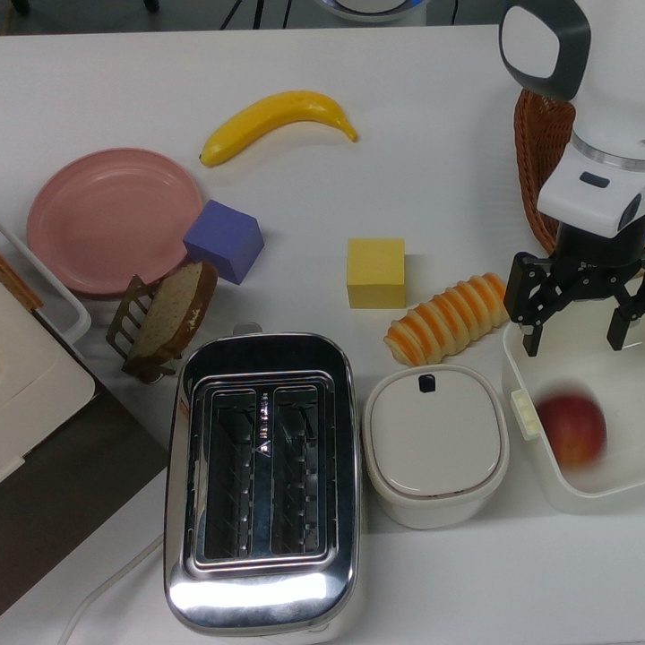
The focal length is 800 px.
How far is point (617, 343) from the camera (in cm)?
75.5
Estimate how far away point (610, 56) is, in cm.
55.5
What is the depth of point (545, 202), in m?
0.59
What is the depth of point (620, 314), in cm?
74.5
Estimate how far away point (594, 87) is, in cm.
57.9
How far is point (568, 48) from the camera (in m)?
0.58
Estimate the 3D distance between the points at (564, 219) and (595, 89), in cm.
9.5
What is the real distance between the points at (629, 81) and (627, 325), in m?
0.26
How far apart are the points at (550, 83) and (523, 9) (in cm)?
5.8
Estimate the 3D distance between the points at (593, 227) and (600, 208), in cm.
1.5
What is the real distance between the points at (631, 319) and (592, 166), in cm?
19.0
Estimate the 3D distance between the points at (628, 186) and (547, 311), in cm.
15.7
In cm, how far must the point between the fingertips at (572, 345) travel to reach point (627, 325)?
5.4
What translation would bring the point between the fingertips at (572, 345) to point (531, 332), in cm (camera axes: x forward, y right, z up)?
-3.3, -4.3, 1.2
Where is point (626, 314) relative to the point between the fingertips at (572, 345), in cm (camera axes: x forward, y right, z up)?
-2.1, 4.6, 2.9
